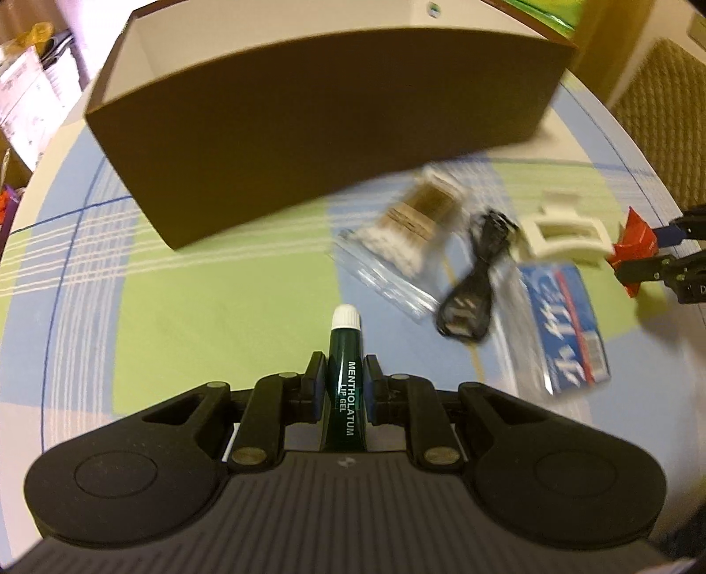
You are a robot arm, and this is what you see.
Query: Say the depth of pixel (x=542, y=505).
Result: 40 millimetres
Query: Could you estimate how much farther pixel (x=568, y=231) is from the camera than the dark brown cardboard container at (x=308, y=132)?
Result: 30 millimetres
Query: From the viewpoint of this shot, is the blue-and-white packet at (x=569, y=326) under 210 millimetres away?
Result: yep
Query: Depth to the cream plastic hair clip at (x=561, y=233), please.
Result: 199 millimetres
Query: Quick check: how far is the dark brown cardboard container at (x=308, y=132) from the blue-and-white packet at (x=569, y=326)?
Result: 182 millimetres
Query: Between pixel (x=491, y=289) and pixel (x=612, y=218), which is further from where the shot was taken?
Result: pixel (x=612, y=218)
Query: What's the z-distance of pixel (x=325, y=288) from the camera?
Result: 193 millimetres
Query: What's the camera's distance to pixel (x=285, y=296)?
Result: 190 millimetres
